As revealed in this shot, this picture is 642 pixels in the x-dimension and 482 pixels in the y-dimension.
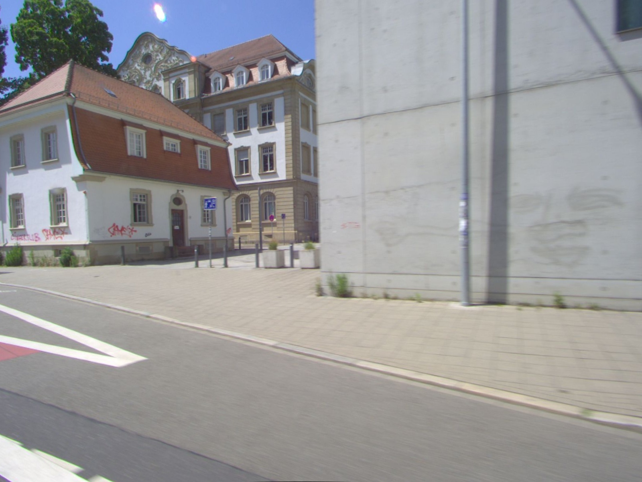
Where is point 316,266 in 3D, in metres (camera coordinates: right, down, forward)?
(-0.17, 0.86, 13.72)

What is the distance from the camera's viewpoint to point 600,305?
6949mm

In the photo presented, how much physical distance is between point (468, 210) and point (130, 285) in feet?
33.3

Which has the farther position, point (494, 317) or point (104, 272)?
point (104, 272)

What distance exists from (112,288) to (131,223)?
32.6ft

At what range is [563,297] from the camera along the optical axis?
7.19 m

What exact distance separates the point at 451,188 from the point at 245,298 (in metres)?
5.20

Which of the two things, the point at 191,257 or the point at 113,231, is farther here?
the point at 191,257

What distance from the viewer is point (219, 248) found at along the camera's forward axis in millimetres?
27282

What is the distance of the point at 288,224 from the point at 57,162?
70.6 feet

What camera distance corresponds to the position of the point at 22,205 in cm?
2143

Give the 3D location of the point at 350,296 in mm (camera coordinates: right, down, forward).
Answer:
(651, 1195, 8876)

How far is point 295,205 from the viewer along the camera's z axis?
3803cm

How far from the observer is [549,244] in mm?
7275

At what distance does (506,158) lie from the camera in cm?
752

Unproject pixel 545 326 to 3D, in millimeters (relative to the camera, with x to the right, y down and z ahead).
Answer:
(3412, 1254, 6195)

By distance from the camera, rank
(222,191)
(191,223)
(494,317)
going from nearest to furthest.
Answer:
(494,317) → (191,223) → (222,191)

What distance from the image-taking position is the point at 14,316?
25.7ft

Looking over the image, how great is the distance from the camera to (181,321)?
24.6ft

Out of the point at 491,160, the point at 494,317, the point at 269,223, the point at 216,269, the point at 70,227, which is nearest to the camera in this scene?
the point at 494,317

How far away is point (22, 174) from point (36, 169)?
1422 millimetres

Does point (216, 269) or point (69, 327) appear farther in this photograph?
point (216, 269)

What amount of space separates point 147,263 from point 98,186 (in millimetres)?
4405
